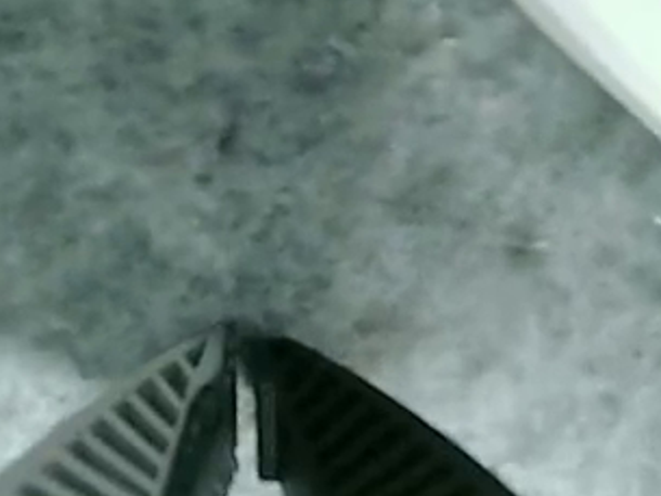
### Work out how far the spot at (601,445) is from the camera's viewpoint.
A: 4 cm
B: 13 cm
C: 7 cm
D: 24 cm
B

### Measure the straight-line distance from the spot at (350,100) to the spot at (382,453).
A: 10 cm
B: 3 cm
C: 17 cm
D: 6 cm
B

### does the camera sit more than 20 cm from the spot at (165,185)
A: No
B: Yes
A

### How much distance separates the camera from the spot at (350,100)?
A: 17 cm
B: 9 cm
C: 3 cm
D: 5 cm
B

### I'm wondering how far the spot at (92,118) is from the spot at (215,243). [centimeters] Roughly is fine.
2 cm

### Kindly provide the distance between the spot at (165,185) and the spot at (601,445).
A: 7 cm
B: 10 cm
A

### Give the depth of the spot at (215,243) relative to the camera.
A: 6 cm
B: 10 cm
C: 4 cm
B

